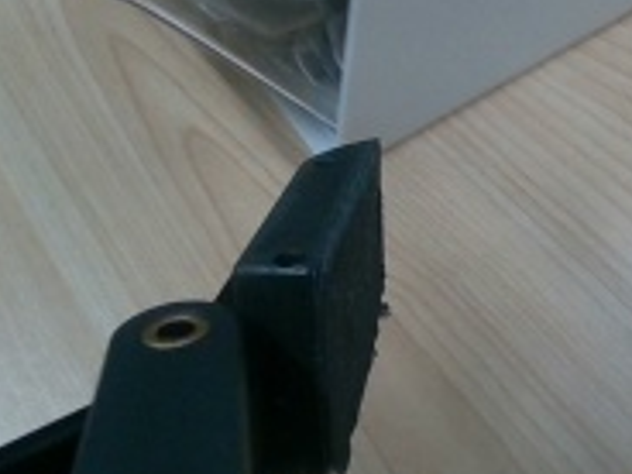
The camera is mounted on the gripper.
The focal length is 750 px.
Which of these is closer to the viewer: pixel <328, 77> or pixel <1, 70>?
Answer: Of pixel <328, 77> and pixel <1, 70>, the lower depth value goes to pixel <328, 77>.
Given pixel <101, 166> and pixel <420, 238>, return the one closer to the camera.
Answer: Of pixel <101, 166> and pixel <420, 238>, the one in front from the camera's view is pixel <420, 238>.
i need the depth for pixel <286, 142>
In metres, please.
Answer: Pixel <286, 142> sits 0.216 m from the camera.
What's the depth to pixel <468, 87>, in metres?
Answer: Pixel <468, 87> appears at a camera distance of 0.205 m.
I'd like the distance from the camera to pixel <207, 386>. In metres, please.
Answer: Judging by eye, pixel <207, 386> is 0.066 m from the camera.
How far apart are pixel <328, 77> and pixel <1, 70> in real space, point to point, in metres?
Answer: The real-world distance between pixel <328, 77> and pixel <1, 70> is approximately 0.116 m.
